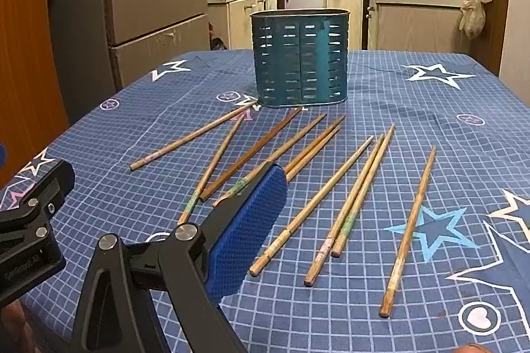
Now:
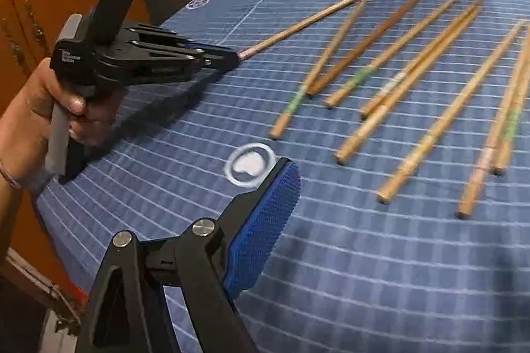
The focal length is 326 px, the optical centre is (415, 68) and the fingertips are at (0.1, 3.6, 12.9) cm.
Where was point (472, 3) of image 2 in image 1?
[334, 123]
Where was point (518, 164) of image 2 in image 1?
[352, 249]
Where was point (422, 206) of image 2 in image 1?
[280, 278]
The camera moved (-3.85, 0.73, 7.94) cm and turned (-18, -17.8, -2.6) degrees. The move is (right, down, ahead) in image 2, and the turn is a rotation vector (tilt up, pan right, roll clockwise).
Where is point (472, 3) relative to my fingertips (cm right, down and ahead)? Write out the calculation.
In image 1: (334, 123)
Lens distortion: too large to triangulate
Estimated depth ≈ 35.6 cm
Right of the camera ≈ 6.4 cm
Down from the camera ≈ -7.2 cm
Offset = (right, down, depth) - fingertips = (6.4, -7.2, 35.6) - (0.1, 3.6, 12.9) = (6.3, -10.8, 22.7) cm
Between the fingers? no
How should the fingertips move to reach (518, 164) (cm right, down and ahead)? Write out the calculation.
In image 1: (352, 249)
Lens distortion: too large to triangulate
Estimated depth ≈ 18.1 cm
Right of the camera ≈ 6.1 cm
Down from the camera ≈ 5.7 cm
Offset = (right, down, depth) - fingertips = (6.1, 5.7, 18.1) - (0.1, 3.6, 12.9) = (6.0, 2.1, 5.2) cm
Between the fingers? no
